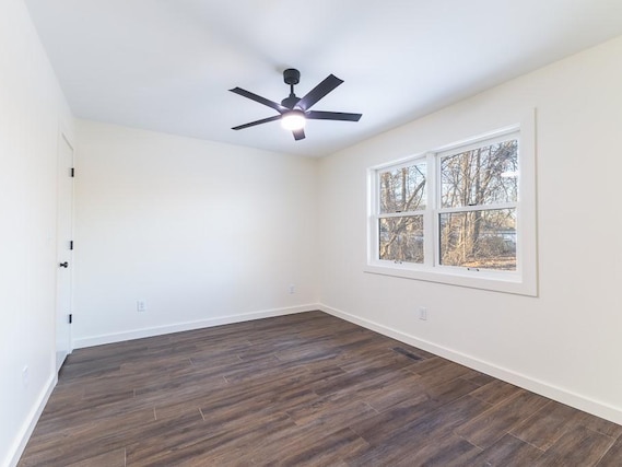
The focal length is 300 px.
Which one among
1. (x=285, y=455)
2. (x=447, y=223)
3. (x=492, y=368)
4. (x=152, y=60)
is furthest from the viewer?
(x=447, y=223)

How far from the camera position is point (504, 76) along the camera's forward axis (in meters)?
2.48

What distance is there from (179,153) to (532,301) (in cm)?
397

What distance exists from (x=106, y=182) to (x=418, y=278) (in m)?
3.63

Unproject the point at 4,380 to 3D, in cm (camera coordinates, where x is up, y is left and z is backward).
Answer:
(-74, 154, -146)

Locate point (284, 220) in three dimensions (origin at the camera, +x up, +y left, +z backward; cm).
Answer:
(20, 41, -463)

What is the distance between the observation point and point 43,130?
204 cm

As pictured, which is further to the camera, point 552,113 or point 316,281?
point 316,281

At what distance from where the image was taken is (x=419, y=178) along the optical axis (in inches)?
141

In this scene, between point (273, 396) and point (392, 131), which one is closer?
point (273, 396)

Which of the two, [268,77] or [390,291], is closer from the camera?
[268,77]

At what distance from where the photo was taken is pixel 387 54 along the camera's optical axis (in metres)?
2.17

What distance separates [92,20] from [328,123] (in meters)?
2.20

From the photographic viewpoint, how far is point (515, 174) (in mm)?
2691

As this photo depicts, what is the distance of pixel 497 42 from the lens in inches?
80.9

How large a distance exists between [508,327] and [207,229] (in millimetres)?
3436

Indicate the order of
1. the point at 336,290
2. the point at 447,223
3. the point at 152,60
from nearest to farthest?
the point at 152,60 < the point at 447,223 < the point at 336,290

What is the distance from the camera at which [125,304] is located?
11.2 ft

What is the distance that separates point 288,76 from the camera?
2311 mm

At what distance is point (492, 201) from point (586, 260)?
0.86 metres

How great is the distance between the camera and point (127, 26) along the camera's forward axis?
6.07ft

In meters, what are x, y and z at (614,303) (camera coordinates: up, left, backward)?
(-0.46, -1.99, -2.06)

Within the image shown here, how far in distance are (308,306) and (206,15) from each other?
396 centimetres
